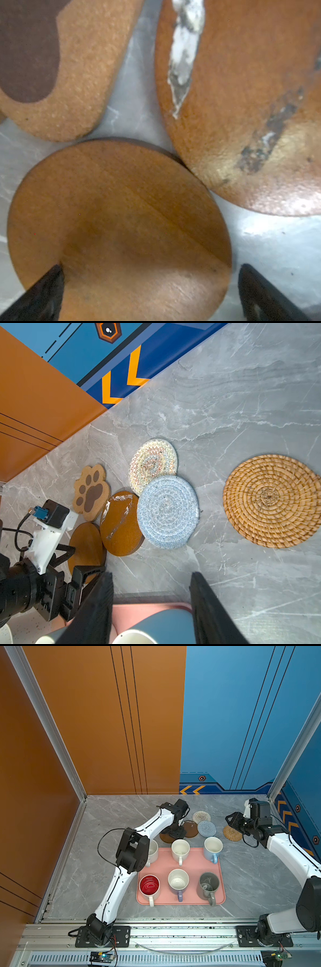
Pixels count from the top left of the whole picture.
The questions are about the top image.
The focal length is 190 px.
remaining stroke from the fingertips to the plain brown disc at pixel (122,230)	7 millimeters.
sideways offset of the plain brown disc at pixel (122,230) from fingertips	13 millimeters left.
